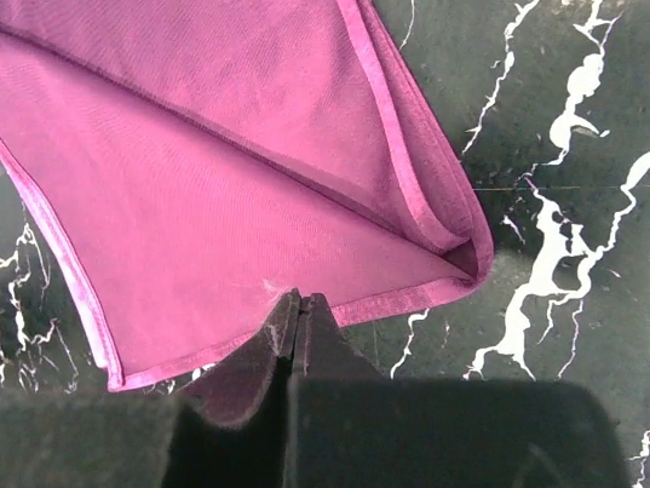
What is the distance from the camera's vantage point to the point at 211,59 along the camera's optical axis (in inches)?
8.59

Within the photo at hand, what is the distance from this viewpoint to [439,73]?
17.6cm

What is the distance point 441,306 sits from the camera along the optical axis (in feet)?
0.675

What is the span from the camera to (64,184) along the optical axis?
29.2 centimetres

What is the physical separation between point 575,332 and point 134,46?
218 mm

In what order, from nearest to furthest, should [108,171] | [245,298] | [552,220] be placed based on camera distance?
1. [552,220]
2. [245,298]
3. [108,171]

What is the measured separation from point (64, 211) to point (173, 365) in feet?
0.355

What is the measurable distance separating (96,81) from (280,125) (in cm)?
10.5

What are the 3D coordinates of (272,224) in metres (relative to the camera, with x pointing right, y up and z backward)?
(-0.023, 0.008, -0.228)

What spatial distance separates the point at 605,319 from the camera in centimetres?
17.6

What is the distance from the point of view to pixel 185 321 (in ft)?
0.906

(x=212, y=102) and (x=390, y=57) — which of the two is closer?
(x=390, y=57)

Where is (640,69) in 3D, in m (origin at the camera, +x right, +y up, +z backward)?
(0.090, 0.050, -0.148)

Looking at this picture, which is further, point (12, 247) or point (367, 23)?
point (12, 247)

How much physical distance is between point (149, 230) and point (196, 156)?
0.057 meters

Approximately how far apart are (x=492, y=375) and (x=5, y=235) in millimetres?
319

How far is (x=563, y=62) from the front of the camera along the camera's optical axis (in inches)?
6.18

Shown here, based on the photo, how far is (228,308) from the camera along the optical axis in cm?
25.8

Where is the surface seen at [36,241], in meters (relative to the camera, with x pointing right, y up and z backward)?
(-0.183, 0.001, -0.332)

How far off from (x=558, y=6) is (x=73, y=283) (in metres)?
0.281

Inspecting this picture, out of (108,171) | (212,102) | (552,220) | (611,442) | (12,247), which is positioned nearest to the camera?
(611,442)

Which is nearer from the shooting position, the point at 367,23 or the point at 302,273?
the point at 367,23

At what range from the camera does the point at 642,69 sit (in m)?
0.148
